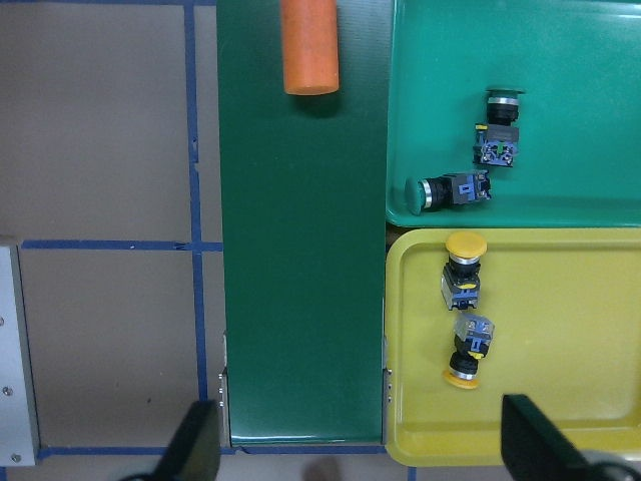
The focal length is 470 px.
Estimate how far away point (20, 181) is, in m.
0.483
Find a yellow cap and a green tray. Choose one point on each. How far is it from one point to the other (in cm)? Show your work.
Yellow cap: pixel (466, 245), depth ≈ 44.9 cm
Green tray: pixel (571, 52), depth ≈ 47.0 cm
Offset across the image ≈ 22.6 cm
Depth offset = 47.0 - 44.9 = 2.1 cm
Total distance = sqrt(offset across the image^2 + depth offset^2) = sqrt(22.6^2 + 2.1^2) = 22.7 cm
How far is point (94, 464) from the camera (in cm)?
53.6
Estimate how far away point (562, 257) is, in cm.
50.5
